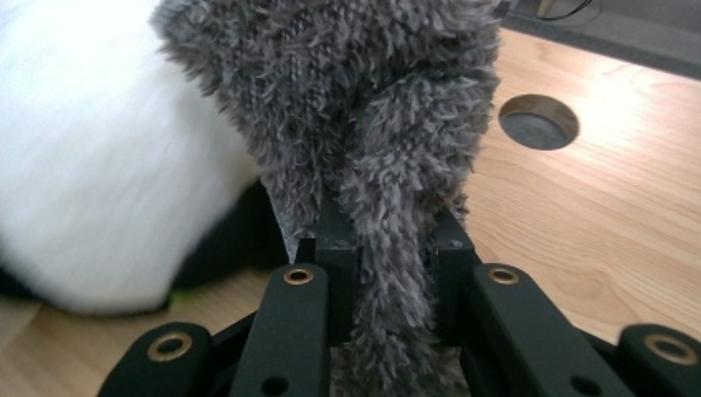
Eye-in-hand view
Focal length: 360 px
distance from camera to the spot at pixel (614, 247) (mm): 186
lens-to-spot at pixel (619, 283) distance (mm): 176
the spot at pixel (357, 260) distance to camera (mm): 80
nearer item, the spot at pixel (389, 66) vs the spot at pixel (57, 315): spot at pixel (389, 66)
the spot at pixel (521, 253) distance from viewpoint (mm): 188
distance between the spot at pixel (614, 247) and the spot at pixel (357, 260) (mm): 172
